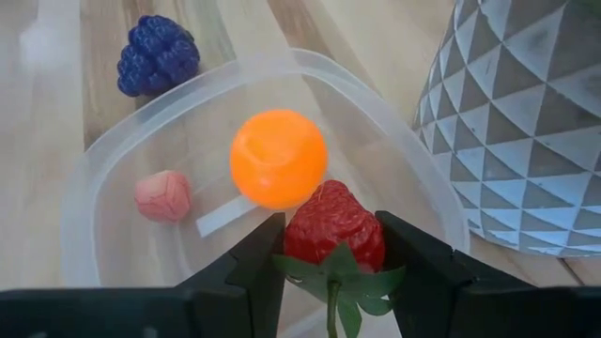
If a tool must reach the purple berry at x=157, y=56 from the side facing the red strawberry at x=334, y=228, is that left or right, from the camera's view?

Right

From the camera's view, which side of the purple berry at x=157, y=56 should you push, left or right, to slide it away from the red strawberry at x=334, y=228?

Right

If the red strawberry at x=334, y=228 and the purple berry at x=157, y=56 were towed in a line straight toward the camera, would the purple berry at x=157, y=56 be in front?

No

